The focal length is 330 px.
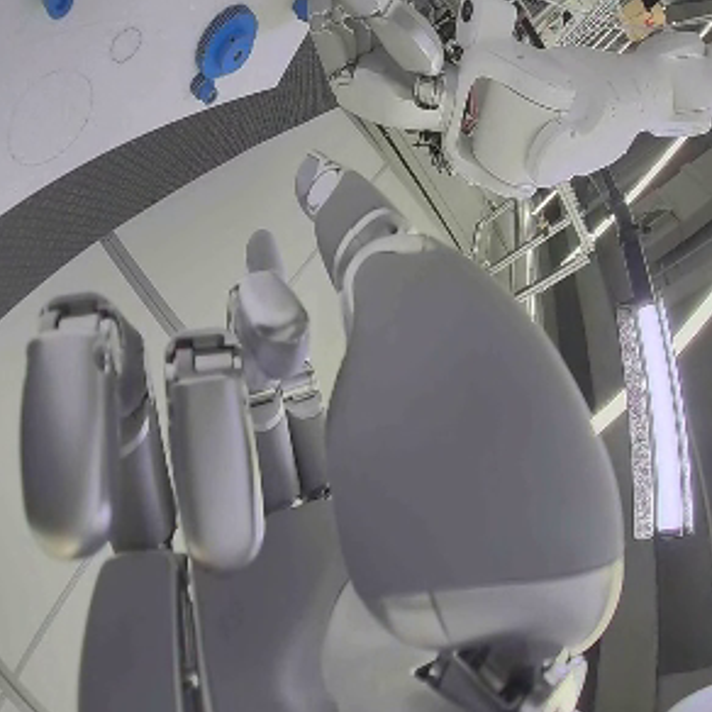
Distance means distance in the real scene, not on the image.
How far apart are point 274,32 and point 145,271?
83.5cm

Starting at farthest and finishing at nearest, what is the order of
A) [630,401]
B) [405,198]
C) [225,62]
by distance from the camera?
[405,198] > [630,401] > [225,62]

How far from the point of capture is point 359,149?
50.57 inches

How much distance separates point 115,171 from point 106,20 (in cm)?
16.6

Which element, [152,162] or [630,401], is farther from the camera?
[630,401]

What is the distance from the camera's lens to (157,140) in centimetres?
28.6

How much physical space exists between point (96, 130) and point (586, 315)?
3135 mm

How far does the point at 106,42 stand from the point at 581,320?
3.125 metres

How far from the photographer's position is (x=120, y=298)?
2.735 ft

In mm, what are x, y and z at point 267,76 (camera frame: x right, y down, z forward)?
(-120, -291, 360)

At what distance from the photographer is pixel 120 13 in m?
0.129

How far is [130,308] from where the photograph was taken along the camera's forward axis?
0.855m

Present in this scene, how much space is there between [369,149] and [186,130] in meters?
1.142

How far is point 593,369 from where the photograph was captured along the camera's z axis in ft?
7.531

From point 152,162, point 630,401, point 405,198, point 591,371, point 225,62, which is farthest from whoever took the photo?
point 591,371

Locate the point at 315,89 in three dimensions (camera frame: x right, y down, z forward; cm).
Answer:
(-7.8, -39.9, 53.3)

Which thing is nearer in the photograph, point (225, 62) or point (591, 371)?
point (225, 62)

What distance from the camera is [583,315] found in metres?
2.440

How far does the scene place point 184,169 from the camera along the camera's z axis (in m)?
0.392

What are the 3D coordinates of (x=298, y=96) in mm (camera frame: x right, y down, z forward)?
(-104, -367, 506)

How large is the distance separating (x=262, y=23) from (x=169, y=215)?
864 mm

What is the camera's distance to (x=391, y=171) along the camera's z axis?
1359mm

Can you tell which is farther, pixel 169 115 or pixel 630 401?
pixel 630 401
